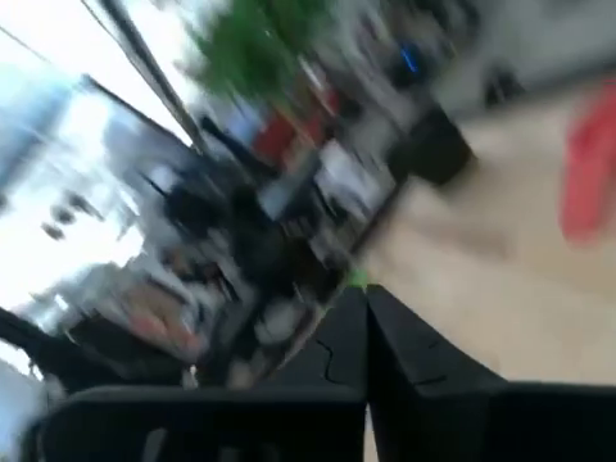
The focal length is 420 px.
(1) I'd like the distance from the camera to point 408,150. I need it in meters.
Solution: 0.574 m.
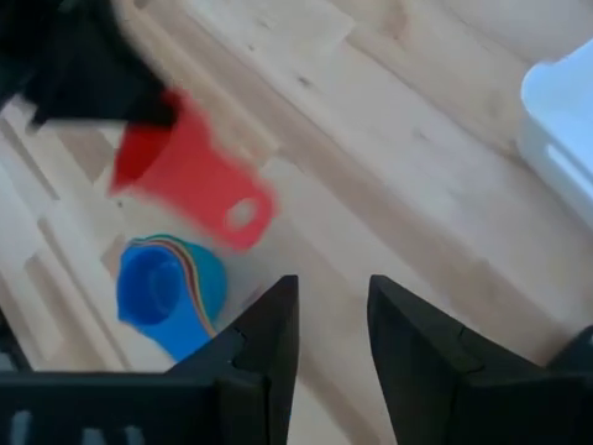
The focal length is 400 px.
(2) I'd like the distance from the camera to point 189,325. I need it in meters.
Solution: 0.305 m.
